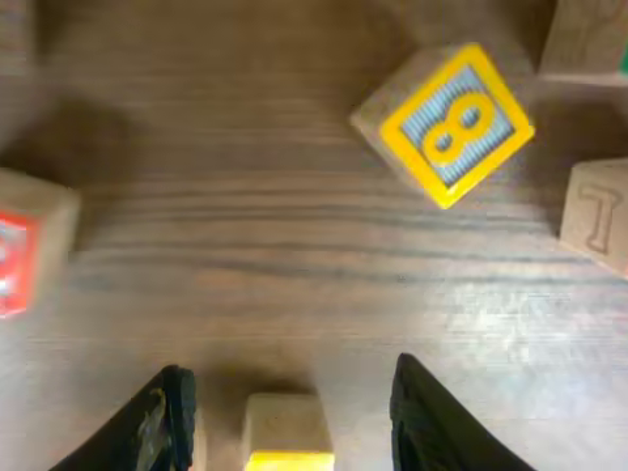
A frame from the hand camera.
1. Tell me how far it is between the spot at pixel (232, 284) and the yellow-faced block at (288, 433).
From the spot at pixel (232, 284) to the yellow-faced block at (288, 433) it is 5.7 centimeters.
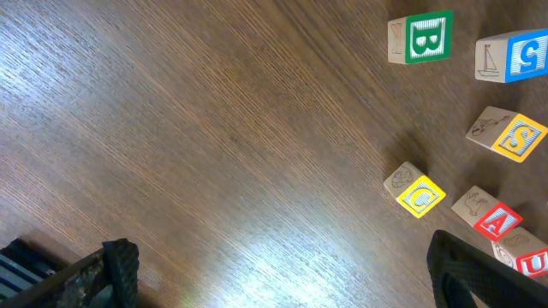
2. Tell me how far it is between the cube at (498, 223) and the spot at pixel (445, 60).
From the cube at (498, 223) to the spot at pixel (445, 60) it is 14.4 centimeters.
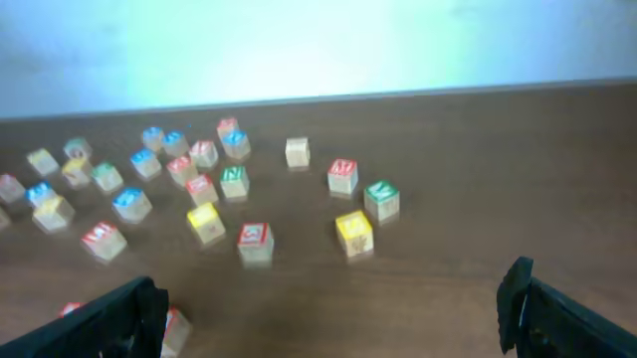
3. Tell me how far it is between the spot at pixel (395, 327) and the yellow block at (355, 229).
From the spot at pixel (395, 327) to the yellow block at (355, 229) it is 10.0 centimeters.
